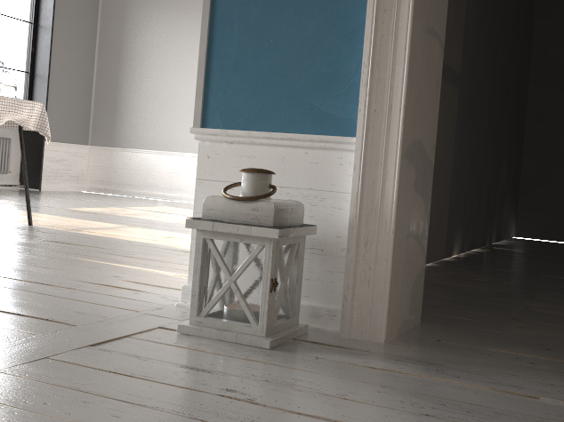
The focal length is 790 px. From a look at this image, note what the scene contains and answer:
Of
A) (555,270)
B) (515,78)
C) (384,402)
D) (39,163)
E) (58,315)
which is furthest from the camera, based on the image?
(39,163)

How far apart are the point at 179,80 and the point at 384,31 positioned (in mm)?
7538

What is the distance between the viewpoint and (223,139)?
8.30 feet

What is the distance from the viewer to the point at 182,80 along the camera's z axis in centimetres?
956

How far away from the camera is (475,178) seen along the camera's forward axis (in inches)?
226

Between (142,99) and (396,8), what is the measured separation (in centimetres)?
785

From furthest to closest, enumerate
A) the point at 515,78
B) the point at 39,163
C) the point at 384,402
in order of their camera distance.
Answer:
the point at 39,163
the point at 515,78
the point at 384,402

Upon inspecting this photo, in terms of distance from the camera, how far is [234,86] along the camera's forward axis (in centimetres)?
253

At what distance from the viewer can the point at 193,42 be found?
9494 mm

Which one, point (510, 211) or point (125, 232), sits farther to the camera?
point (510, 211)

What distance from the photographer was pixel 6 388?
158cm

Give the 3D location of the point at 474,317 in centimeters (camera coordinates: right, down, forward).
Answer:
(70, 39, 289)

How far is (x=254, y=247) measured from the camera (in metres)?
2.17

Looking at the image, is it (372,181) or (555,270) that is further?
(555,270)

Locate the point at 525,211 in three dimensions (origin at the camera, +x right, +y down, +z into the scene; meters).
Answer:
(2.45, 0.01, 7.95)

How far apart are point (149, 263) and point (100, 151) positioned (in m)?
6.72

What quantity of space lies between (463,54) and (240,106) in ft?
9.42

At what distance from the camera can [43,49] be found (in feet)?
30.5

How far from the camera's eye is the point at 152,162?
9.75 m

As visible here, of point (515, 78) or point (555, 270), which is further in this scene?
point (515, 78)

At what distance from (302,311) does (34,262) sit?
4.81 ft

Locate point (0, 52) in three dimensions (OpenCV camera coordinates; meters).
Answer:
(-17.92, -10.08, 49.70)

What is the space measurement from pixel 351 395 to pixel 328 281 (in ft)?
2.29
